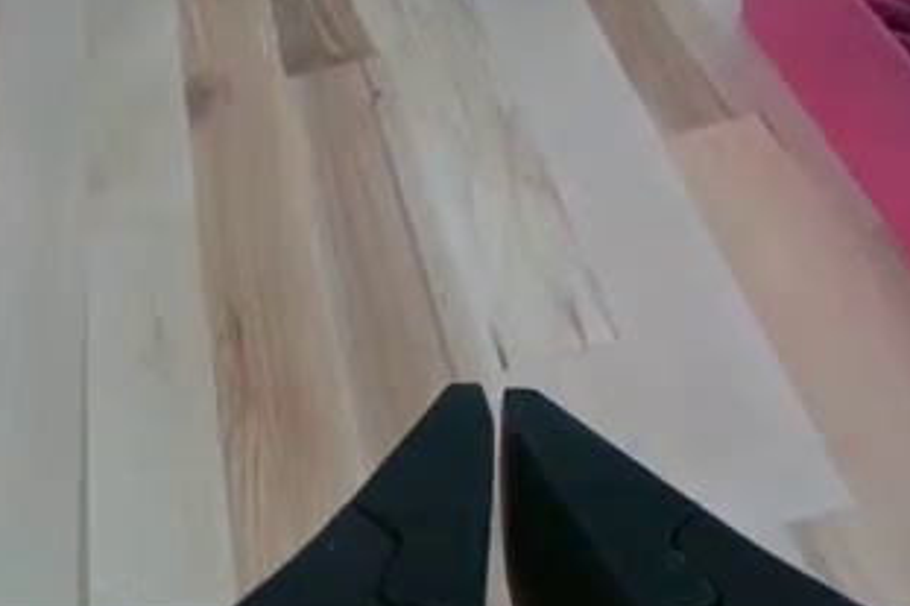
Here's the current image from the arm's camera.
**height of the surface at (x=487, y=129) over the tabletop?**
The surface at (x=487, y=129) is 0.0 cm above the tabletop.

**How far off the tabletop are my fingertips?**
The tool tip's height over the tabletop is 16.9 cm.

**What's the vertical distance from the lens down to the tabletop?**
The lens's height over the tabletop is 26.8 cm.

